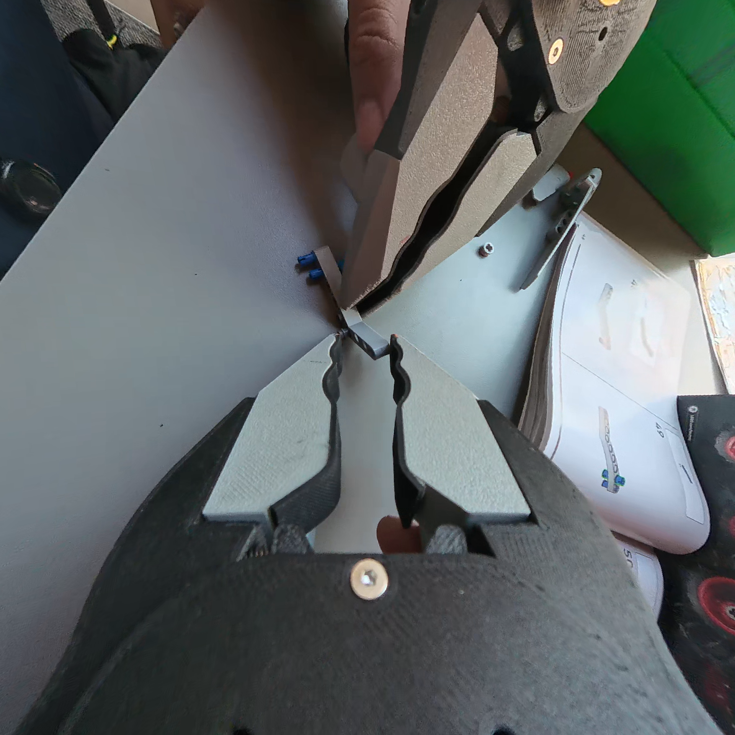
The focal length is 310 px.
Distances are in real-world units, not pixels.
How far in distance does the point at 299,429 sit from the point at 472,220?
0.118 metres

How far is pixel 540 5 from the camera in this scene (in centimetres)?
9.0

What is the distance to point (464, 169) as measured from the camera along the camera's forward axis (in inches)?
4.92

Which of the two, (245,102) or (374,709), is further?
(245,102)

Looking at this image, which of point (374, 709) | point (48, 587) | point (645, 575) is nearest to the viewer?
point (374, 709)

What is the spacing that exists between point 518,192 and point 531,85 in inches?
1.46

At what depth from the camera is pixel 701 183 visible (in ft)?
0.710

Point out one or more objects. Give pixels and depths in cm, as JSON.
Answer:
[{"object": "long dark beam", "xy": [564, 222], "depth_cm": 20.3}, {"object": "green box", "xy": [676, 119], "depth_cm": 19.6}]

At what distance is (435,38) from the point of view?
0.086m

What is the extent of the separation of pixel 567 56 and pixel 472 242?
0.087m

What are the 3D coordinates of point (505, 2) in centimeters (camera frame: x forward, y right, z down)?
(8.9, 4.0, -10.5)

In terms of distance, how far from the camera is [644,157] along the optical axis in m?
0.223

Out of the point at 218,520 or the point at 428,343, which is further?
the point at 428,343

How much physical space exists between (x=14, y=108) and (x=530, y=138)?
0.824 ft

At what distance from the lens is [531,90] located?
0.379 ft

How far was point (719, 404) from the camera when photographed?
0.197m

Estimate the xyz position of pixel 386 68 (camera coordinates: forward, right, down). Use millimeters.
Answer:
(118, 7, -114)

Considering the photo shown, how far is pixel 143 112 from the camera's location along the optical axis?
139mm
